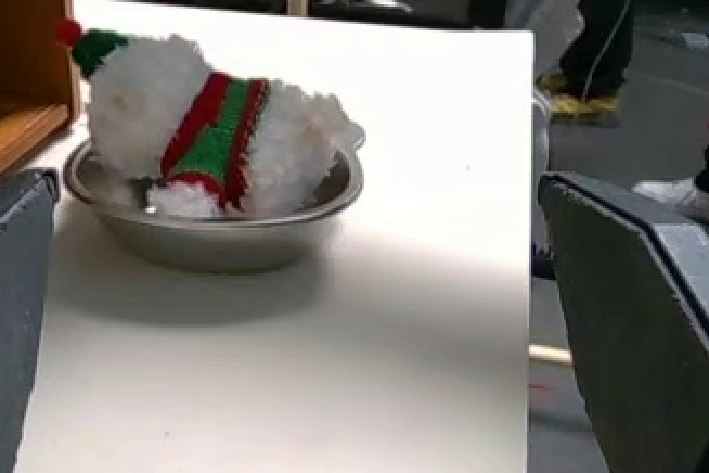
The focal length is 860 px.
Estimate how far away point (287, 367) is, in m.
0.351
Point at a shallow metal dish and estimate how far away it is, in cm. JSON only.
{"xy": [209, 246], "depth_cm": 38.6}
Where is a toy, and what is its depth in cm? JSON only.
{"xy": [241, 148], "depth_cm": 39.9}
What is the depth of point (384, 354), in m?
0.357
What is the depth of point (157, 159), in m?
0.404
